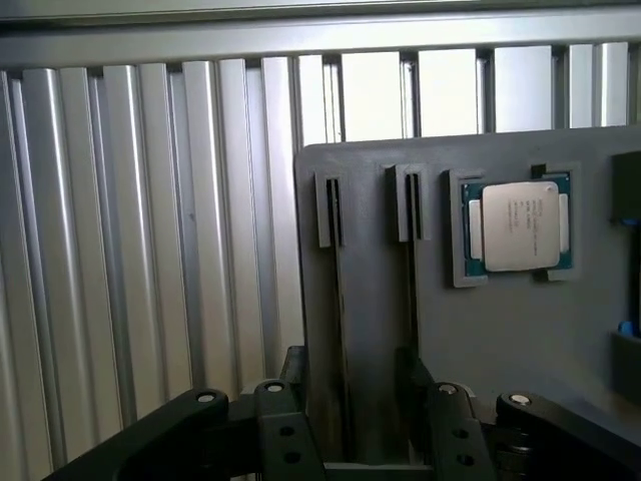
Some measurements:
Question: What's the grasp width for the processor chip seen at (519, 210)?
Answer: 38 mm

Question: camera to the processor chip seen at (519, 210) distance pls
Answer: 186 mm

